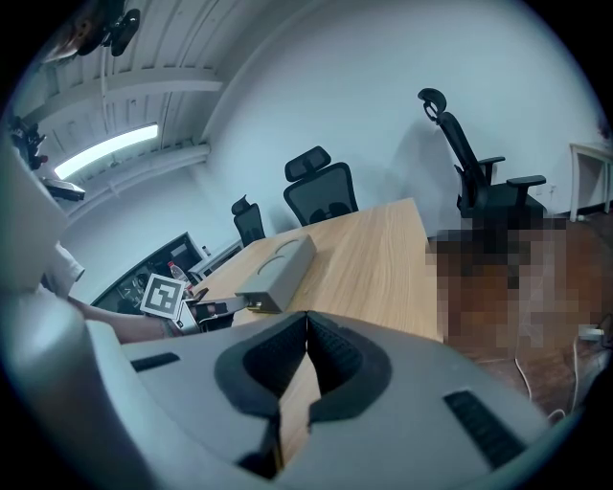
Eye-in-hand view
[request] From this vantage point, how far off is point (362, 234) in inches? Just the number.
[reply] 16.5
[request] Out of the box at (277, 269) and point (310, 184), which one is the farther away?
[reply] point (310, 184)
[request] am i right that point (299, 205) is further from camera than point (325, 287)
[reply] yep
